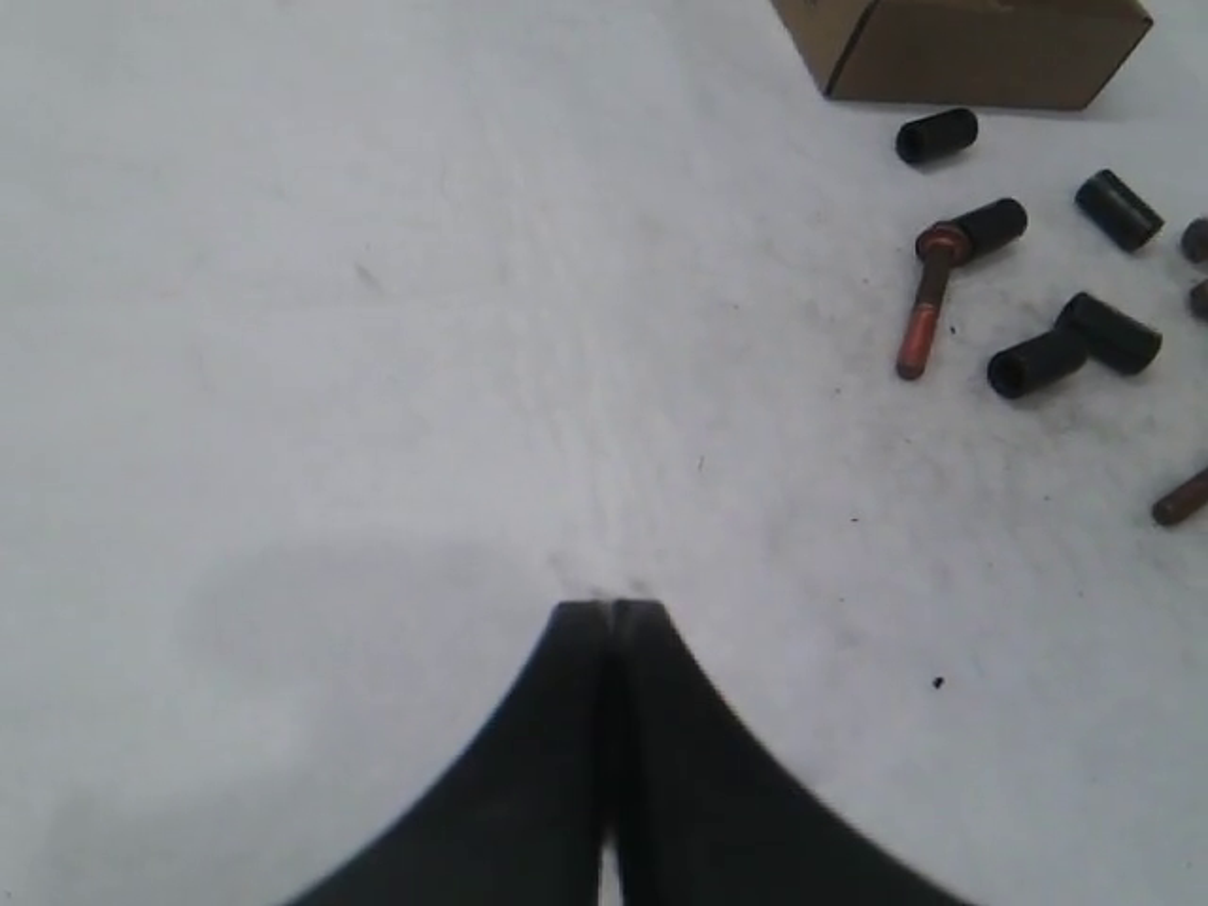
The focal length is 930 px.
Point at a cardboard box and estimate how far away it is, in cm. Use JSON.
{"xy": [1050, 55], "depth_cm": 41.3}
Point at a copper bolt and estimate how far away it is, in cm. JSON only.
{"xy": [940, 246], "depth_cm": 34.7}
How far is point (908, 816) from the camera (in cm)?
23.1
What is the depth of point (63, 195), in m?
0.275
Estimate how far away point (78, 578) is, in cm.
21.4
